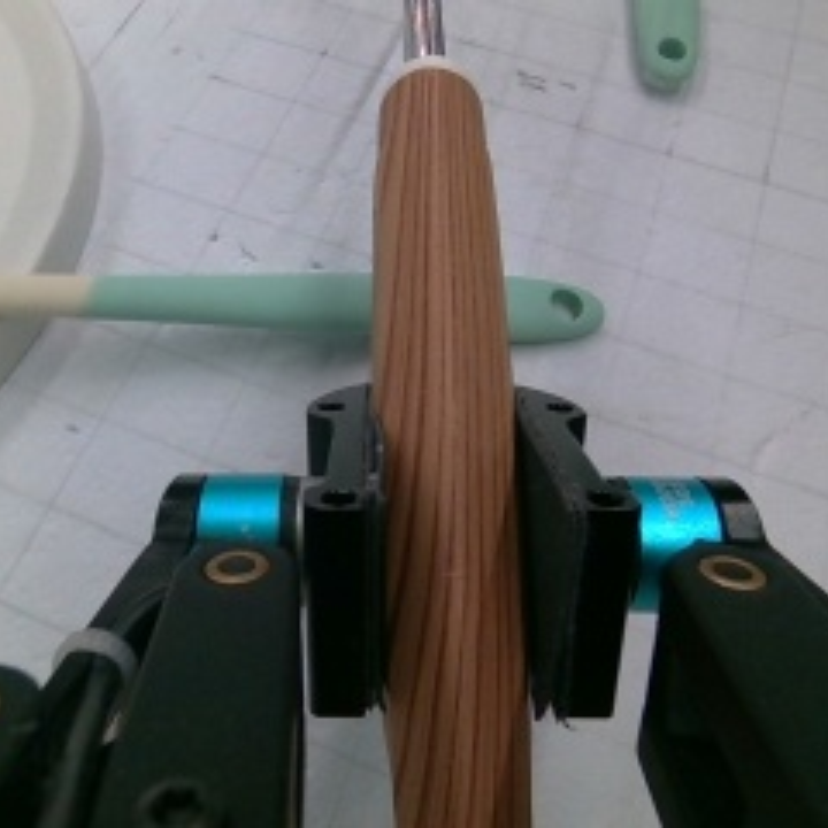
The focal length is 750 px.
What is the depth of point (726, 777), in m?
0.065
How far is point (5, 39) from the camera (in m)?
0.188
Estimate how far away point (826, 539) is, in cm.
14.5
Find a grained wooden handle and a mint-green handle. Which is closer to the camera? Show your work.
Grained wooden handle: at (439, 329), depth ≈ 10.7 cm
Mint-green handle: at (674, 70), depth ≈ 19.2 cm
Comparison: 10.7 < 19.2
Closer to the camera: grained wooden handle
